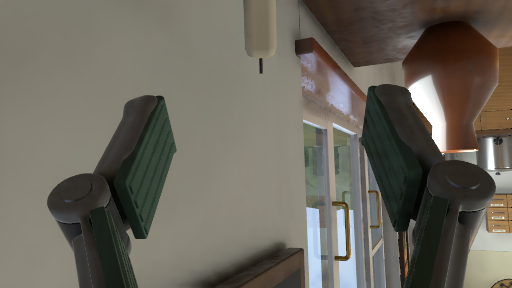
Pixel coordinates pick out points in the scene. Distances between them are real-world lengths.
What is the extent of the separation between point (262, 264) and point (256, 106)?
175mm

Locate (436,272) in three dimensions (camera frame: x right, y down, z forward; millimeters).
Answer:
(35, 25, 77)

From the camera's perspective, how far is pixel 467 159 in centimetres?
401.5

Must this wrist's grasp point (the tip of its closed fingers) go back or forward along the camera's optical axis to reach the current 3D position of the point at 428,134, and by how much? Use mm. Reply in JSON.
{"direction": "back", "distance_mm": 24}

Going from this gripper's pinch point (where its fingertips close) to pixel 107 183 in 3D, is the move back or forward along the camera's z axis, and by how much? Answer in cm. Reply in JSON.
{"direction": "back", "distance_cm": 2.8}

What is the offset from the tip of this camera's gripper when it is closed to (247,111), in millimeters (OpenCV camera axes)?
(-13, -32, 296)

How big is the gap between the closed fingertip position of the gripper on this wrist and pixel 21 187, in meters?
0.13

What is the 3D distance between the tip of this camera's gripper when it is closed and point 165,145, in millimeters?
35

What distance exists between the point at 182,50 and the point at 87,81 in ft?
0.35

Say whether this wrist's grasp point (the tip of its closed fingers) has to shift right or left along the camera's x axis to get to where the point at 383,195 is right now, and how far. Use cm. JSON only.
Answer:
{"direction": "right", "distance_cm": 3.6}

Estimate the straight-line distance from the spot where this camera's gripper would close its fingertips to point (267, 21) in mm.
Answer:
125

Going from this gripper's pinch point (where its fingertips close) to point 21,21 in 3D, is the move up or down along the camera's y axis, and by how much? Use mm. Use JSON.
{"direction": "up", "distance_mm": 57}

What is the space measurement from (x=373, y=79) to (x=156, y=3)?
126.5 centimetres

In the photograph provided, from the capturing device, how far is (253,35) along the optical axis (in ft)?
0.79

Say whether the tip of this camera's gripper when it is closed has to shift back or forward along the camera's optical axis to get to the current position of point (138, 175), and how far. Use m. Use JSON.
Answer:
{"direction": "back", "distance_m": 0.026}

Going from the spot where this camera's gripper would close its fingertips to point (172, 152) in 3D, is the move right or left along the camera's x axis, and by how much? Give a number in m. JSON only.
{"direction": "left", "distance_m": 0.034}

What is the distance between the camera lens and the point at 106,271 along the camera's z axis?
0.08 meters

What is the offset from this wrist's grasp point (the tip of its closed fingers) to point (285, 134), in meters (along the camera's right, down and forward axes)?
(0.037, -0.010, 0.404)

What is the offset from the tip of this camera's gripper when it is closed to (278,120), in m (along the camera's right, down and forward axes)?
(0.026, -0.027, 0.382)

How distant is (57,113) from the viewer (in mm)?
212
